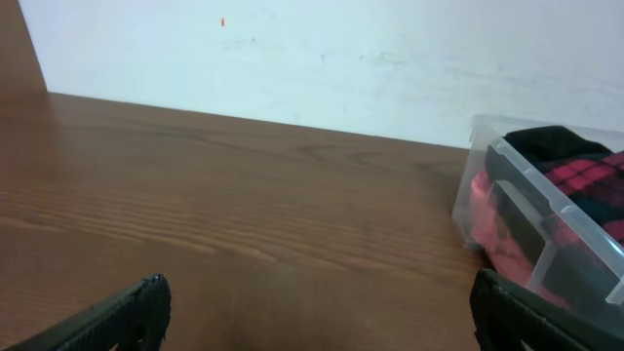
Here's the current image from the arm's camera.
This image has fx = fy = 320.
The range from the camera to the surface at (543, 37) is 509 mm.
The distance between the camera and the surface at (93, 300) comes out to 257 mm.
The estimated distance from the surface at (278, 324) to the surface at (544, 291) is 215 mm.
